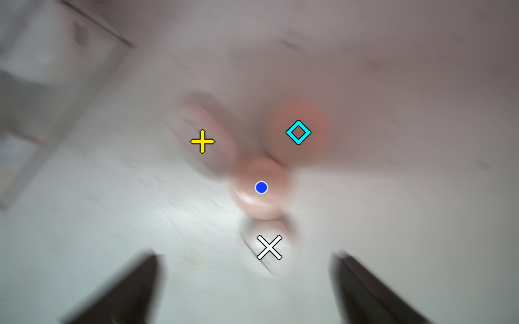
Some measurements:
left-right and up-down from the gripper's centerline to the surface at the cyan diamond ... right by 3.4 centimeters and up by 4.5 centimeters
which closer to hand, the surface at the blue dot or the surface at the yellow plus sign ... the surface at the blue dot
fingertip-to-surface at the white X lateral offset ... right by 1.5 centimeters
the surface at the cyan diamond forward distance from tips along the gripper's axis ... 6.9 centimeters
